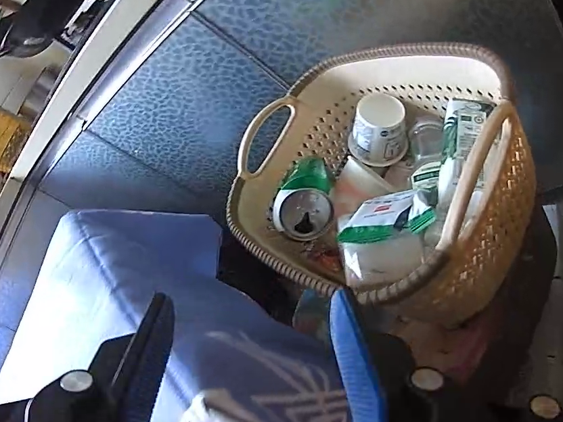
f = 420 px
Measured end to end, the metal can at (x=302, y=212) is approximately 8.6 centimeters.
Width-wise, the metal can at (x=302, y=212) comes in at 5.3 centimeters.
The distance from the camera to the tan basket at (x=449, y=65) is 31.9 centimeters.
